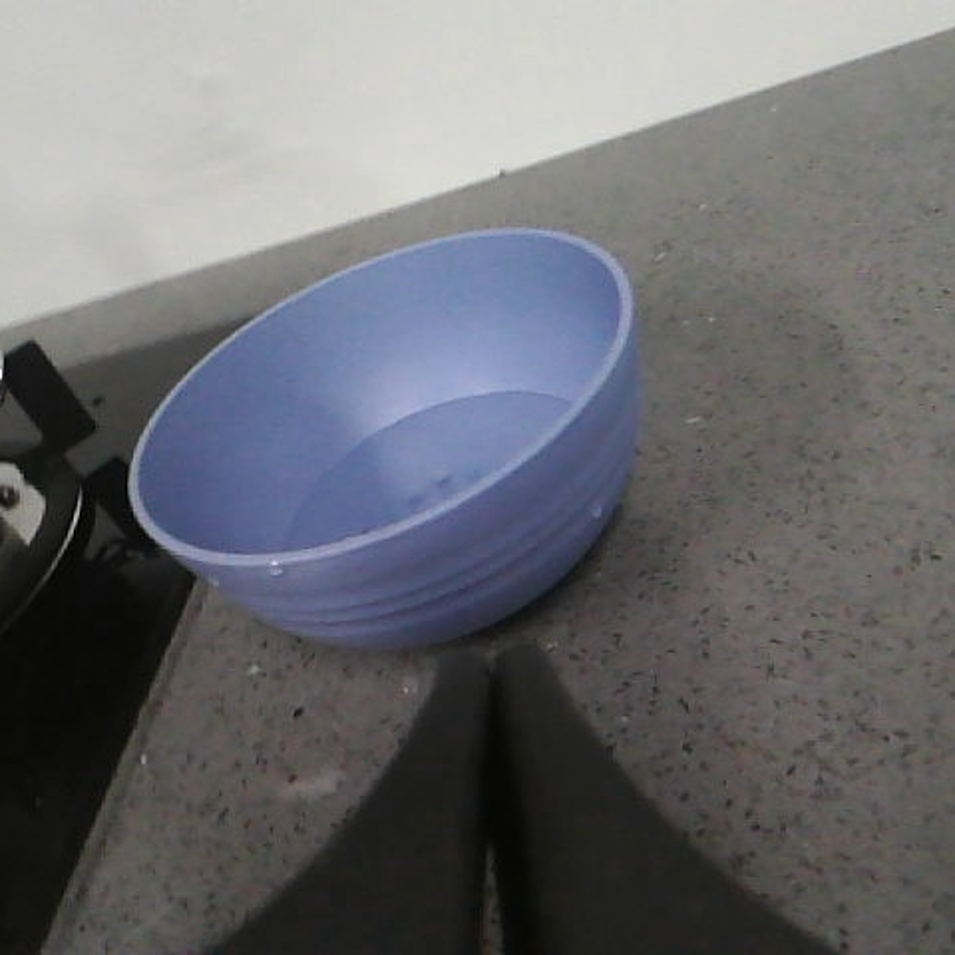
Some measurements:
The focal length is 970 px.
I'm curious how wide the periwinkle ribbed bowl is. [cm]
Something like 12 cm.
